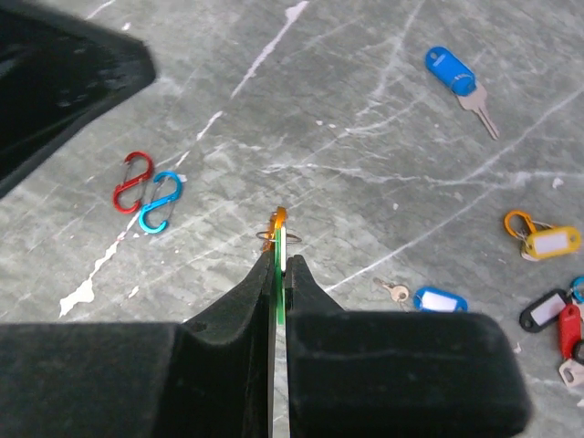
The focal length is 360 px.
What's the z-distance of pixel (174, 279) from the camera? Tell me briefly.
Looking through the camera, pixel (174, 279) is about 0.296 meters away.
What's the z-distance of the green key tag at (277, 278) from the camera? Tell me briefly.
Looking through the camera, the green key tag at (277, 278) is about 0.116 meters away.
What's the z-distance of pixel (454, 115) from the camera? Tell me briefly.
Looking through the camera, pixel (454, 115) is about 0.298 meters away.
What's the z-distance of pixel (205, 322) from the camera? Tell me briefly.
Looking through the camera, pixel (205, 322) is about 0.077 meters away.
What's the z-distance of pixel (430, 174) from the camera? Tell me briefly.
Looking through the camera, pixel (430, 174) is about 0.299 meters away.
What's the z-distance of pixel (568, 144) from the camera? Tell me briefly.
Looking through the camera, pixel (568, 144) is about 0.302 meters away.
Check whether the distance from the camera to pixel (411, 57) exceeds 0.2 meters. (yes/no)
Yes.
